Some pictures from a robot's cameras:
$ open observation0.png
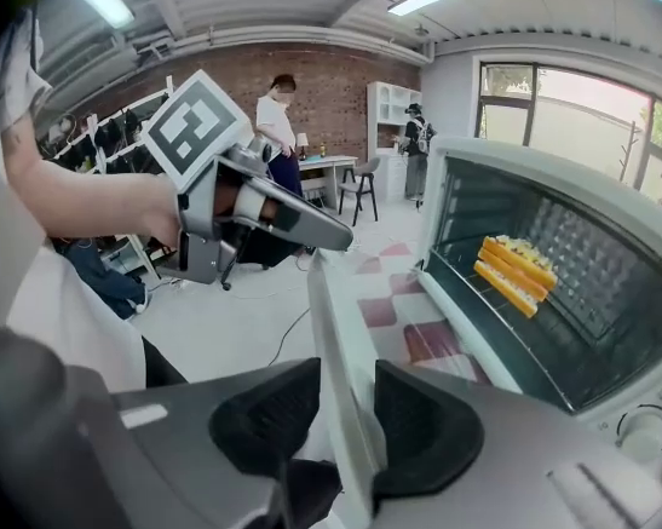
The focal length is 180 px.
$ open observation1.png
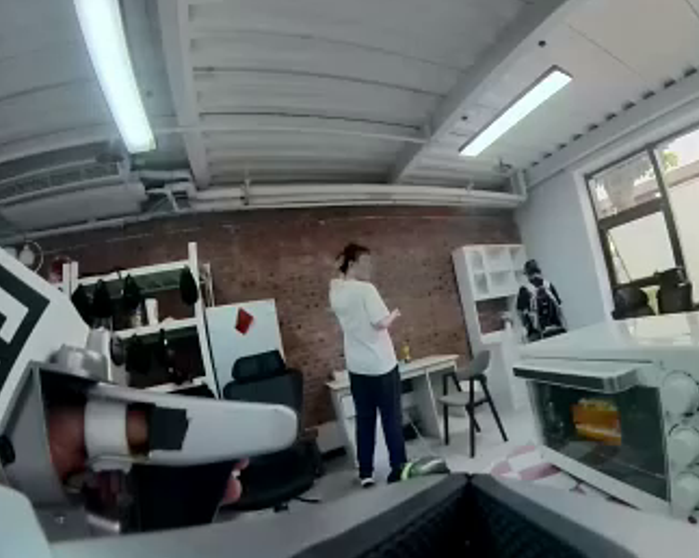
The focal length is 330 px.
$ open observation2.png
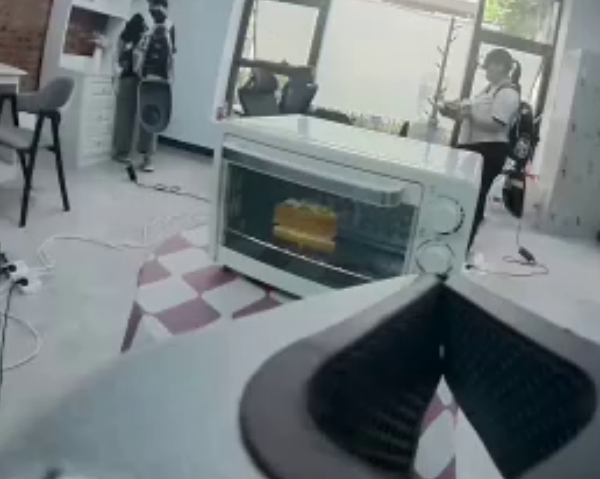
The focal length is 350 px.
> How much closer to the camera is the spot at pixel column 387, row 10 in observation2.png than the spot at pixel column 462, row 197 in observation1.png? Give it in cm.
59.8cm
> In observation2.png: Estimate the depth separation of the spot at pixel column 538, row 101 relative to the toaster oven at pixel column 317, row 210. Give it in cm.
222.6cm
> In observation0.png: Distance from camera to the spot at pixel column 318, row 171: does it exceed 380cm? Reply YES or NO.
NO
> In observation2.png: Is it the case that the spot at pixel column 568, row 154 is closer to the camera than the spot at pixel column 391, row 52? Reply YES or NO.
YES
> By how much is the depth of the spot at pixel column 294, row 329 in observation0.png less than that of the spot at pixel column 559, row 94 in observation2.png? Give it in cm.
139.4cm
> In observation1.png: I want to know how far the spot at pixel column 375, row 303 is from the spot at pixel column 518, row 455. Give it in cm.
141.1cm
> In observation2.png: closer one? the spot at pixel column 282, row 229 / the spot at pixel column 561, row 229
the spot at pixel column 282, row 229
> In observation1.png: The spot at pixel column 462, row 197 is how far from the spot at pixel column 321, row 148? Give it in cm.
162.7cm
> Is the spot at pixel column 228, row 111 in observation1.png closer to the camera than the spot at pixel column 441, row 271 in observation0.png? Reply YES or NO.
NO
